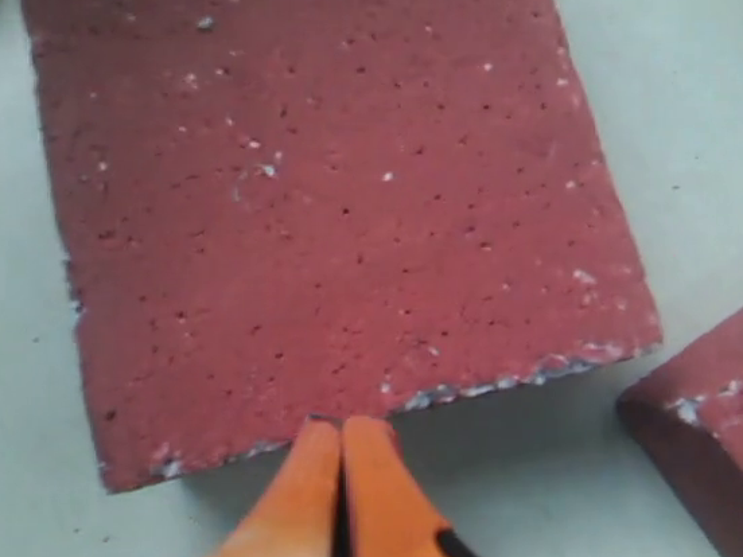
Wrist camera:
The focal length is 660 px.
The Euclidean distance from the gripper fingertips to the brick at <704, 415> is 7.3 centimeters.
